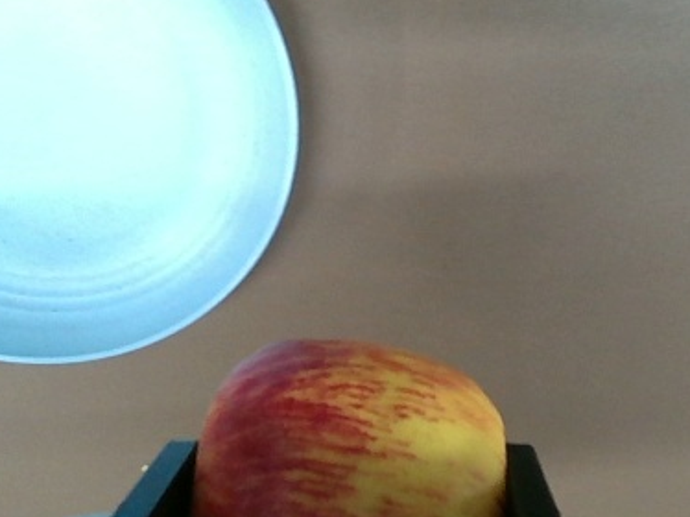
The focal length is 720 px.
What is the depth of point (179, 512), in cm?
14.2
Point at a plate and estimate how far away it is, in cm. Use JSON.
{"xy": [48, 102], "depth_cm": 27.5}
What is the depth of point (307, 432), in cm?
12.2
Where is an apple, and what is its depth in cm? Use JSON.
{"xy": [353, 458], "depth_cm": 11.9}
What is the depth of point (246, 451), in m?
0.124
